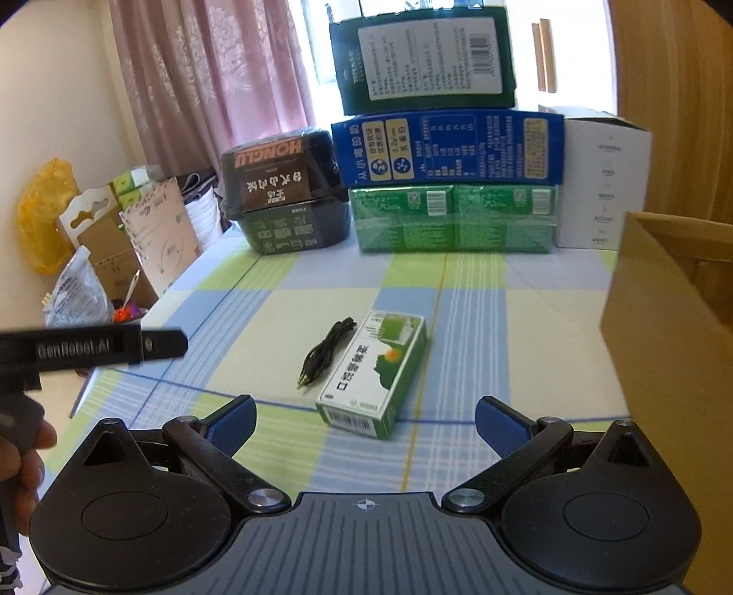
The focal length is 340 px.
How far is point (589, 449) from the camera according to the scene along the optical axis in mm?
75

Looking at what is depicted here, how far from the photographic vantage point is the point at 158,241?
103.2 centimetres

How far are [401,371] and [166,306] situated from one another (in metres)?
0.383

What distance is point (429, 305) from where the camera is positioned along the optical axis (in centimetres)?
36.4

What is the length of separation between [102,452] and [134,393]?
1.101 feet

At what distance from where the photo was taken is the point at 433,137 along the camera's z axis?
0.351 metres

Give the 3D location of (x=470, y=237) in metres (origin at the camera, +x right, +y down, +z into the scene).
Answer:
(0.132, -0.100, 0.412)

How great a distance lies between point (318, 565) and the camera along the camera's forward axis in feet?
0.134

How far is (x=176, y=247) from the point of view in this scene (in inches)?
45.01

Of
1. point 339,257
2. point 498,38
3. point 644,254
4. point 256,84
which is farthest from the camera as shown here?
point 256,84

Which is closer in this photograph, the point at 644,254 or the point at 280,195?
the point at 644,254

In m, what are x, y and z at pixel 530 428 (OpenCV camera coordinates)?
(0.049, 0.033, 0.090)

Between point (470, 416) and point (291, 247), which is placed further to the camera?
point (291, 247)

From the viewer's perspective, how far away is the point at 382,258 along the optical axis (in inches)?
17.92

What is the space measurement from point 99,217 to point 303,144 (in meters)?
1.243

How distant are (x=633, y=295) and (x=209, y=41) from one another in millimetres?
1675

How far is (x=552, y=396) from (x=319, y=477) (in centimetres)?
19.6

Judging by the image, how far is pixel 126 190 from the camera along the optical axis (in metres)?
1.067

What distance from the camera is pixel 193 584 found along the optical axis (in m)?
0.033

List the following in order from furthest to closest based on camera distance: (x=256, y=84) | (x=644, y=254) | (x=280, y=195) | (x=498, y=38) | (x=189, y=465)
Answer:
(x=256, y=84) > (x=280, y=195) > (x=498, y=38) > (x=644, y=254) > (x=189, y=465)

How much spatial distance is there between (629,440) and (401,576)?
71mm

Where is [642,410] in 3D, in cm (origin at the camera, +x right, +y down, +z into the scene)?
(20.7, 7.0, 18.8)

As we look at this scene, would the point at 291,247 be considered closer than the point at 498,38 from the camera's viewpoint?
No
